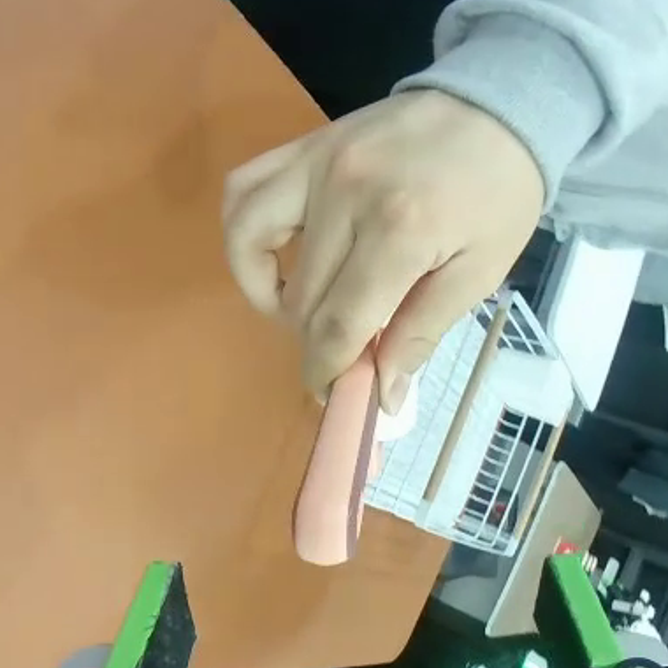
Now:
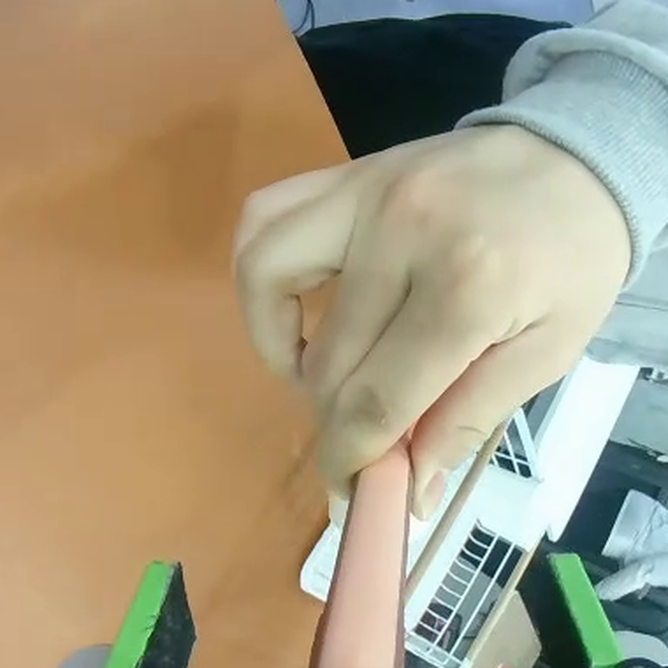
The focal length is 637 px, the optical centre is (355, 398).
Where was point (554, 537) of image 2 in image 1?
[589, 405]
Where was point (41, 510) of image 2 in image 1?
[77, 472]
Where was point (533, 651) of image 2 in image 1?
[593, 521]
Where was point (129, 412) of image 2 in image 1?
[139, 368]
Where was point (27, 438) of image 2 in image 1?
[51, 413]
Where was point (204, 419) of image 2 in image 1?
[211, 359]
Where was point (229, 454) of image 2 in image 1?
[241, 386]
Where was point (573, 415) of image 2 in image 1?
[586, 287]
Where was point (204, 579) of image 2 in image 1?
[241, 503]
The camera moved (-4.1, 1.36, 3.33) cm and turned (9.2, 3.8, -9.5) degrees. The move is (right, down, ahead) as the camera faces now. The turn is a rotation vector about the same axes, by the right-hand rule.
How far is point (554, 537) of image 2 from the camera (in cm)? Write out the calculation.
Match in image 1: (589, 405)
Lens distortion: too large to triangulate
Estimated depth ~ 154.2 cm
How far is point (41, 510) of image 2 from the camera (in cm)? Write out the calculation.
Match in image 1: (77, 472)
Lens distortion: too large to triangulate
Estimated depth ~ 41.3 cm
